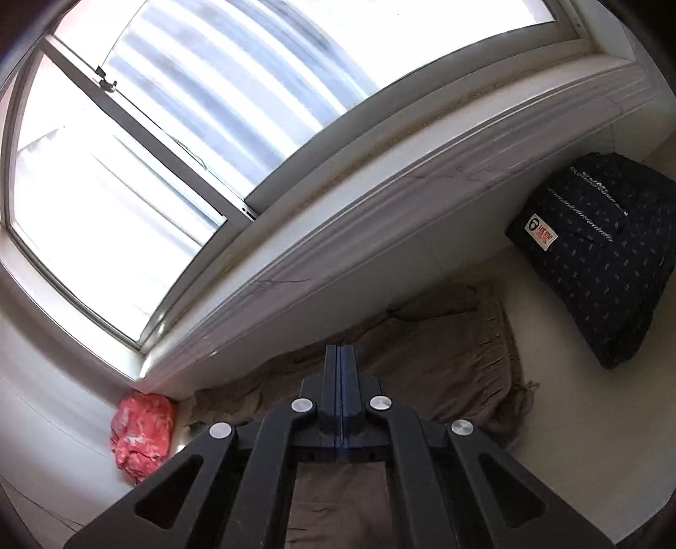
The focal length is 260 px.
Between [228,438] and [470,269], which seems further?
[470,269]

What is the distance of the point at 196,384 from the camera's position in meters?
0.715

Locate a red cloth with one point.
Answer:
(141,430)

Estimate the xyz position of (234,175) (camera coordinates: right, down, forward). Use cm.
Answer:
(-22.3, -23.5, 49.6)

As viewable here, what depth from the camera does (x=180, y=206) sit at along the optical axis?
0.535m

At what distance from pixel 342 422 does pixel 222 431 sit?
37mm

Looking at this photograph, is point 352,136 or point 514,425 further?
point 352,136

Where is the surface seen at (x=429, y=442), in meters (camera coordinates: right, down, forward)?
(0.027, 0.047, 0.063)

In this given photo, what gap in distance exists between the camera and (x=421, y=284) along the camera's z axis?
448mm

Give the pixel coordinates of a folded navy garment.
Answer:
(609,253)

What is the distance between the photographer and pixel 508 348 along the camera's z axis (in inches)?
10.76

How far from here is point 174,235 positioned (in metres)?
0.588

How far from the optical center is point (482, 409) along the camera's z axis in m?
0.231

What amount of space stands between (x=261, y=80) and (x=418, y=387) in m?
0.585

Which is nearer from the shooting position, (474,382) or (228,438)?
(228,438)

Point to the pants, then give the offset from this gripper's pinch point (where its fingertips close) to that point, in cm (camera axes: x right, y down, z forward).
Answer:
(444, 359), offset (14.5, 6.8, 19.6)

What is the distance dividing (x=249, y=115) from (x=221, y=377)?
0.684m

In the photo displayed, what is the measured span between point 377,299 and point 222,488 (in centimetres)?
44.8

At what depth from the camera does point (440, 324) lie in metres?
0.375

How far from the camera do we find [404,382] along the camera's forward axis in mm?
344
